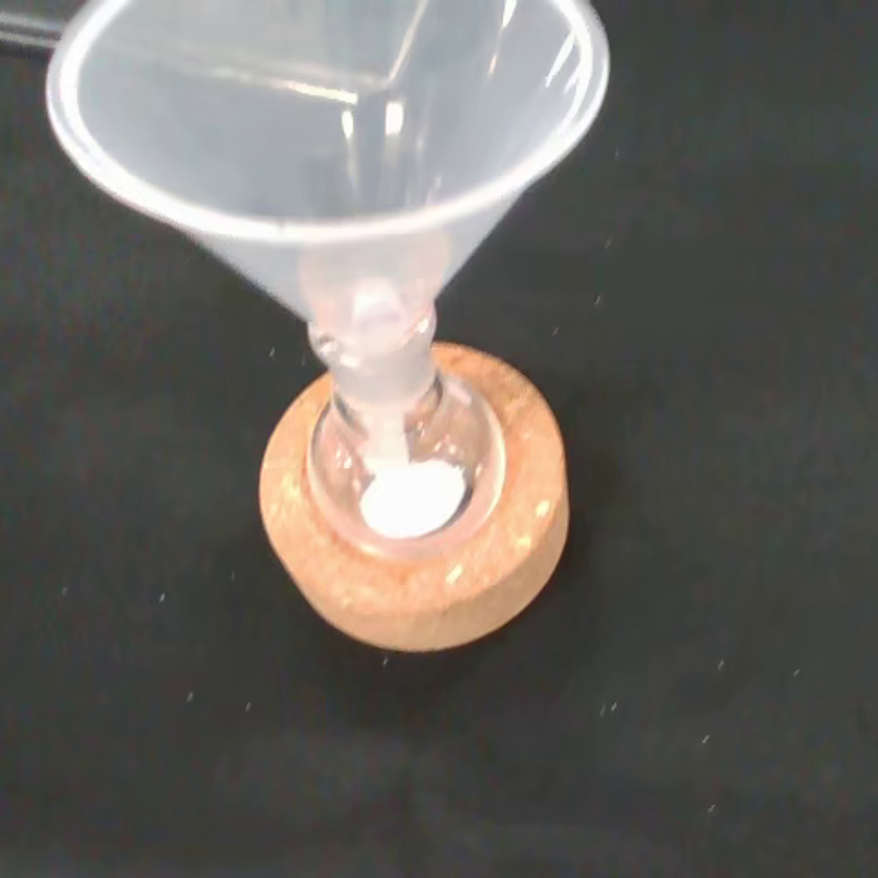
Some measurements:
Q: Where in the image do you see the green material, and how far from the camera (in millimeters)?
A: I don't see the green material anywhere in the frame.
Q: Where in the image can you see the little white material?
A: (410, 498)
